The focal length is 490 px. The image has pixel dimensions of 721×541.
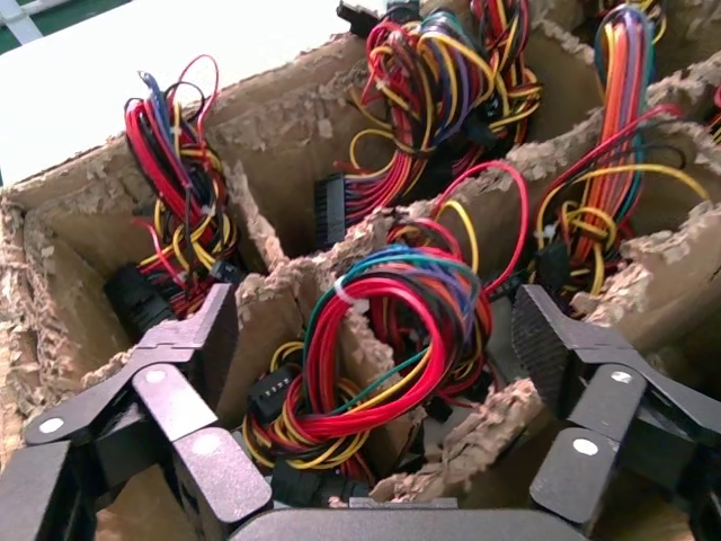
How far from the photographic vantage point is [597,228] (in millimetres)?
206

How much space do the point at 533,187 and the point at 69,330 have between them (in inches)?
8.34

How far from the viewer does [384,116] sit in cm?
26.8

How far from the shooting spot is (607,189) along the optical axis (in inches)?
8.13

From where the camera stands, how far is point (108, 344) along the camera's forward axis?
22.5 centimetres

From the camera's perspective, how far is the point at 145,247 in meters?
0.26

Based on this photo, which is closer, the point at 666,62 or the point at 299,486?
the point at 299,486

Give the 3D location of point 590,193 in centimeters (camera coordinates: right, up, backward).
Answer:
(9.7, 3.3, -21.1)

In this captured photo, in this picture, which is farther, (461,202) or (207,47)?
(207,47)

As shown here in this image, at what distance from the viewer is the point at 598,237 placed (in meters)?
0.21

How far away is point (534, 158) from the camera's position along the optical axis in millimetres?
225

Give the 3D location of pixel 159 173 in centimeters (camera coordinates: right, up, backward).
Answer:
(-8.2, 4.0, -19.8)

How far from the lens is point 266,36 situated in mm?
702

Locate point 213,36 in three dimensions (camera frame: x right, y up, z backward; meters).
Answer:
(-0.218, 0.346, -0.720)

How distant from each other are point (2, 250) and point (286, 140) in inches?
5.46

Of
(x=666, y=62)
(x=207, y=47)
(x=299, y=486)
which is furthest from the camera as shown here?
(x=207, y=47)

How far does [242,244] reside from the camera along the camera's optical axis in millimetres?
238

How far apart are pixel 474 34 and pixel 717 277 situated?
161mm

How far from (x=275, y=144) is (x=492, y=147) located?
0.385 ft

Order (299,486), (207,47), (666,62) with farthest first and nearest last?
(207,47)
(666,62)
(299,486)

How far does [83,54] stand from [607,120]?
802 mm

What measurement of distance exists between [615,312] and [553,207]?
2.78 inches
